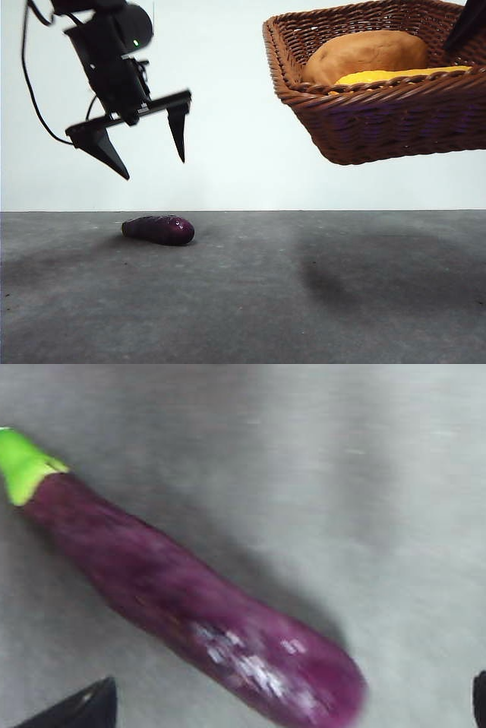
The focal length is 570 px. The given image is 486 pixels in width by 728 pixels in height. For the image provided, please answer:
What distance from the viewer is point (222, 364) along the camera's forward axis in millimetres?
265

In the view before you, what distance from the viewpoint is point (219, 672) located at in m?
0.209

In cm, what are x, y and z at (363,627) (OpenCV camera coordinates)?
(5.5, 3.7, 25.8)

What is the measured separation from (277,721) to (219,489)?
10.2 cm

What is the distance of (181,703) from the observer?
0.237 metres

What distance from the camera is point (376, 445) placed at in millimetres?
273

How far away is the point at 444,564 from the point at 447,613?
0.92 inches

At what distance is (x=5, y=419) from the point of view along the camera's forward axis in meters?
0.242

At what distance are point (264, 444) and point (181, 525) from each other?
0.053m

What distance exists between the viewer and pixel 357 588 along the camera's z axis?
0.260m

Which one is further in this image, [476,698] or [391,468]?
[391,468]

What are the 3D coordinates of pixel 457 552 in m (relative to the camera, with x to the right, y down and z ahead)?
(0.104, 0.003, 0.273)

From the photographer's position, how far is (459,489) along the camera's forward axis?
0.915ft

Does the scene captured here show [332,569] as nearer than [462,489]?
Yes

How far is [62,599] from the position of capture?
0.772 ft

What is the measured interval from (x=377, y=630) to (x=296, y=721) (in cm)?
6.8

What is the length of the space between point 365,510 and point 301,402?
58mm

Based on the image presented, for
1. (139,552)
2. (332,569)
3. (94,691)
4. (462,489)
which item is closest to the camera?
(94,691)

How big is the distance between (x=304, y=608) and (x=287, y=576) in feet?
0.052

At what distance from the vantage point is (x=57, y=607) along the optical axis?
0.234 m

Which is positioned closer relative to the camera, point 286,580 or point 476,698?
point 476,698

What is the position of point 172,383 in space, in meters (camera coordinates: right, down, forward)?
(-0.030, -0.070, 0.258)

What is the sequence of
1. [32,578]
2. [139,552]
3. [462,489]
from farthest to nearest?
[462,489], [32,578], [139,552]
